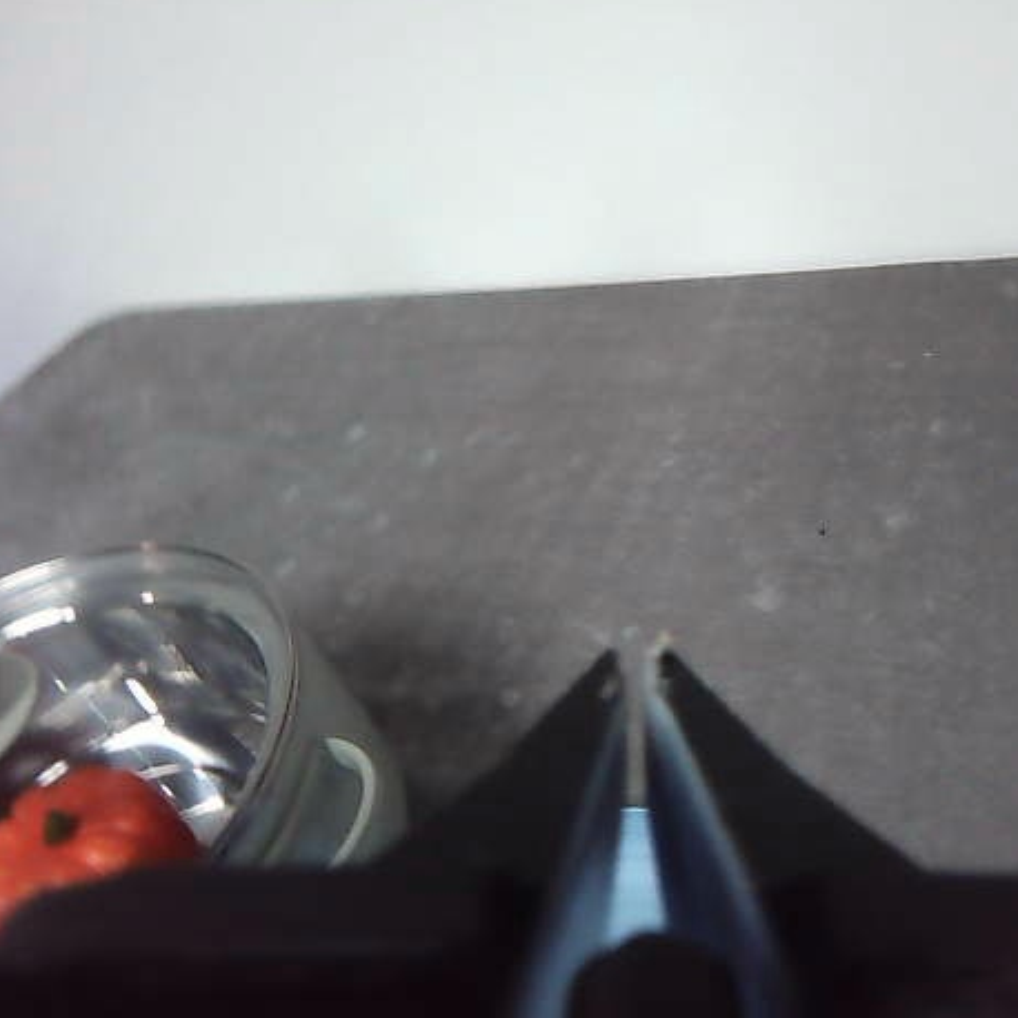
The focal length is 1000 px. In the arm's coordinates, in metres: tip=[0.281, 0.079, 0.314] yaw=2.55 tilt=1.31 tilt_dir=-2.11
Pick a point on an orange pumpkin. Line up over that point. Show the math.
Orange pumpkin: pixel (76, 830)
Spot straight below the gripper: below the picture
Gap right in the picture ≈ -0.255 m
Gap up in the picture ≈ 0.139 m
Picture right, in the arm's axes = (cos(yaw), sin(yaw)) = (cos(2.55), sin(2.55)) = (-0.830, 0.558)
Picture up, in the arm's axes = (-sin(yaw), cos(yaw)) = (-0.558, -0.830)
Move = gap right * picture right + gap up * picture up = -0.255 * (-0.830, 0.558) + 0.139 * (-0.558, -0.830) = (0.134, -0.258) m
New position = tip + move = (0.281, 0.079) + (0.134, -0.258) = (0.415, -0.179) m
Length of the move = sqrt(0.134^2 + (-0.258)^2) = 0.291 m
Lined up to begin with (within 0.02 m)? 0.291 >= 0.02, so no
